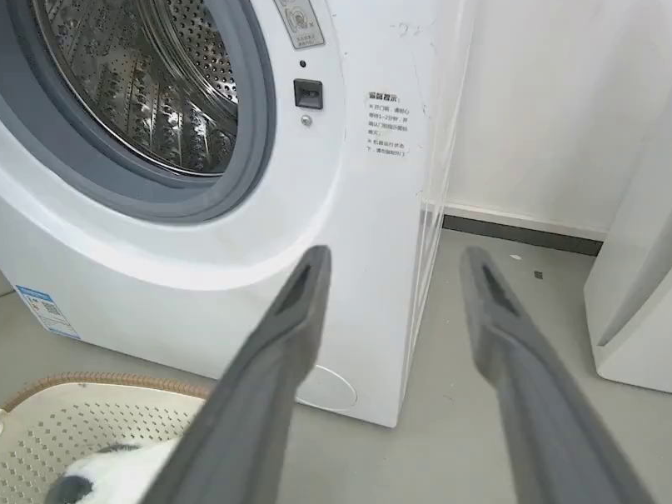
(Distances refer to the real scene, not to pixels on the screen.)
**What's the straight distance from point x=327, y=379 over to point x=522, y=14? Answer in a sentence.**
I'd say 65.3 cm.

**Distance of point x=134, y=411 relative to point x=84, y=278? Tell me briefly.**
approx 18.7 cm

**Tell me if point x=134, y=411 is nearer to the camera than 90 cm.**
Yep.

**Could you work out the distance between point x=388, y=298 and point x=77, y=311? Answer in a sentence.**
It comes to 50.3 cm.

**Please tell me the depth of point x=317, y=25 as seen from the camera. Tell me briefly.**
Looks like 28.7 cm.

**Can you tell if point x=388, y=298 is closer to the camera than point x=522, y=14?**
Yep.

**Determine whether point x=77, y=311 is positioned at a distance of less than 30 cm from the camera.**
Nope.

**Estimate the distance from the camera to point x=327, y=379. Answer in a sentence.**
It's roughly 54.7 cm from the lens.

